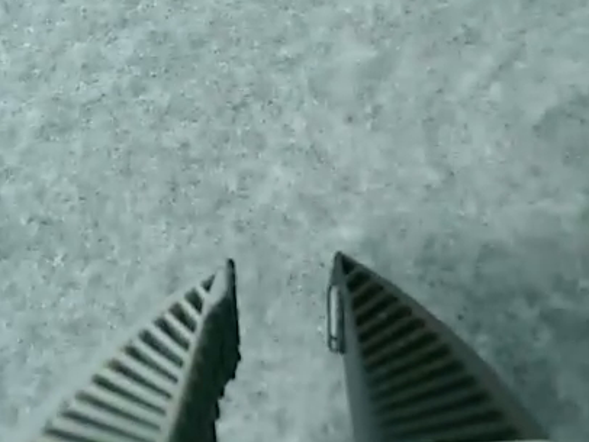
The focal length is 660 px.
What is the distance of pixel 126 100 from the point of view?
0.196 meters

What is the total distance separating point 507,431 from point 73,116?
0.519 feet

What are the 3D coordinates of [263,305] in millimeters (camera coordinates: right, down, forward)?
(-8, 22, 174)

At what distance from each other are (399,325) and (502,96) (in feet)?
0.323

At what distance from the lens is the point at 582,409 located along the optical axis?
0.158 m

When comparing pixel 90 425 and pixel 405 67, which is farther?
pixel 405 67

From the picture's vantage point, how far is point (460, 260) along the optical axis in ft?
0.561

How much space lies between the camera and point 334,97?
187 millimetres

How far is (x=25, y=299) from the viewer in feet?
0.609

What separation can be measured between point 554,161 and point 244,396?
0.100m

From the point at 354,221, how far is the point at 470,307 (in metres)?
0.036

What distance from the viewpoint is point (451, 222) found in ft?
0.571

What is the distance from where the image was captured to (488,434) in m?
0.084

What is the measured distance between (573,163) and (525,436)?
109 millimetres

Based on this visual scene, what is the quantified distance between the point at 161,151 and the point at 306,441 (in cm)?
8.8

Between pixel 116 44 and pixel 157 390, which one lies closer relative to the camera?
pixel 157 390

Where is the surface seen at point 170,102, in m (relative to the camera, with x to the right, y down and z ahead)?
(-0.037, -0.035, 0.194)

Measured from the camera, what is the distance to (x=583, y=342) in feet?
0.530

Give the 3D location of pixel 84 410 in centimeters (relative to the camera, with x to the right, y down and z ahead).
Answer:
(-2.8, 2.5, 9.0)

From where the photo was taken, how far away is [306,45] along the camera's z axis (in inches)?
7.56

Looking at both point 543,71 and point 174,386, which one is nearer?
point 174,386
